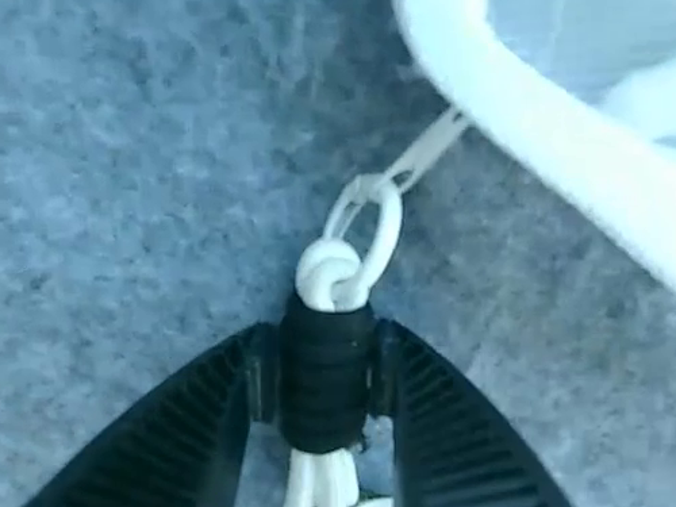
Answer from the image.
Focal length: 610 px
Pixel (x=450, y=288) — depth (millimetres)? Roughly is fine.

116 millimetres

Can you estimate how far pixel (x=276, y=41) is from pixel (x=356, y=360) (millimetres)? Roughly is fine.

57 millimetres

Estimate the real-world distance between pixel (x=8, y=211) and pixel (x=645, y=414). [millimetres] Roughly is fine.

129 millimetres

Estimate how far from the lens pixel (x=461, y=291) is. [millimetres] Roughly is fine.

116 millimetres

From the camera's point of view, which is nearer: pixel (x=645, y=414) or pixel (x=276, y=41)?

Pixel (x=276, y=41)

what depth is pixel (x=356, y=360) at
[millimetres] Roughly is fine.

112 millimetres

